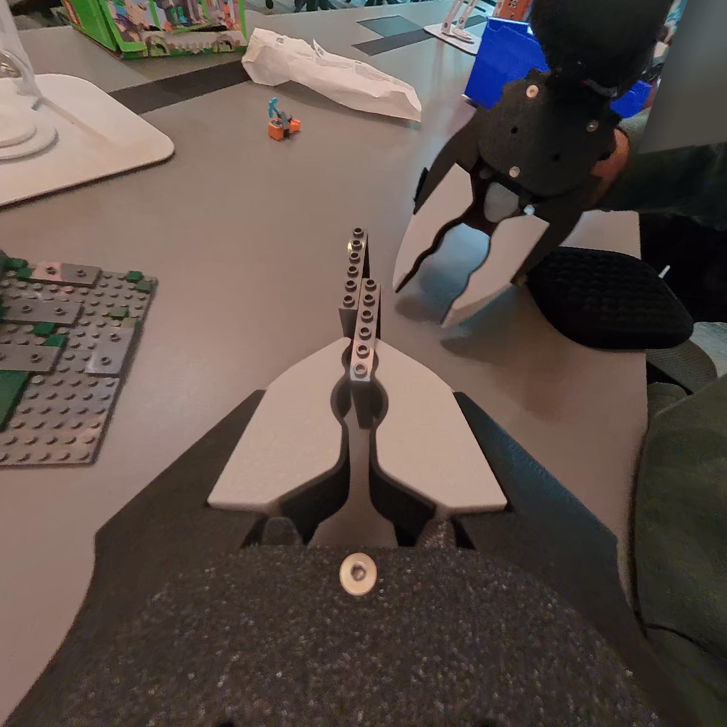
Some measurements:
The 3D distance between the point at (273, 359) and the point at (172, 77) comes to 412 mm.
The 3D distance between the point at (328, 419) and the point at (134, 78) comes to 497 mm.
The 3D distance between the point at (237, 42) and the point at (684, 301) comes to 1147 mm.
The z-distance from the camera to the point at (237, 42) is 435 mm.
